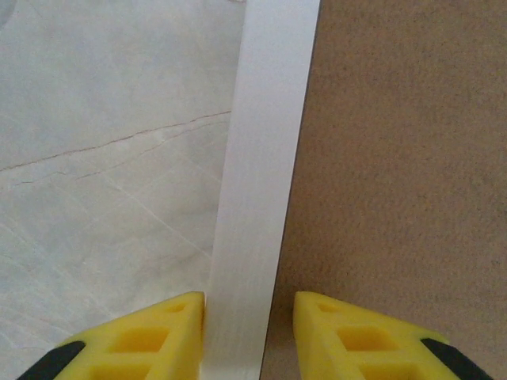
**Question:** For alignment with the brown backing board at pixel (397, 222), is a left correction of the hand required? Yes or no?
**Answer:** No

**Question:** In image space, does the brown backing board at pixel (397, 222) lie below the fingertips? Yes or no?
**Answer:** No

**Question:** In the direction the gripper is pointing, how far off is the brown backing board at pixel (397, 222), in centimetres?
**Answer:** 2.9 centimetres

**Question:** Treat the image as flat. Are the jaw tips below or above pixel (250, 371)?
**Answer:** Above

